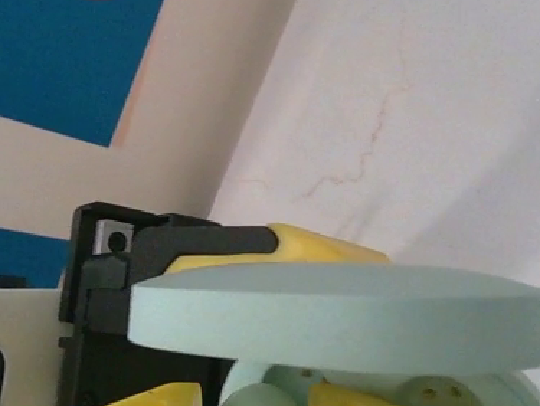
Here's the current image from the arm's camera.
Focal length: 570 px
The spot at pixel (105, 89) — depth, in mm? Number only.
633
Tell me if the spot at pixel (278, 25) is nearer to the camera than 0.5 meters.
no
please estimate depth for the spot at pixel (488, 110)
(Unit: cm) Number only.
45.1
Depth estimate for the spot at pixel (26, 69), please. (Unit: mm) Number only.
579
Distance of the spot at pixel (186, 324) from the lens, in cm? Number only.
6.8
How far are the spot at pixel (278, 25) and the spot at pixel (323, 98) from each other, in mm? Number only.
185
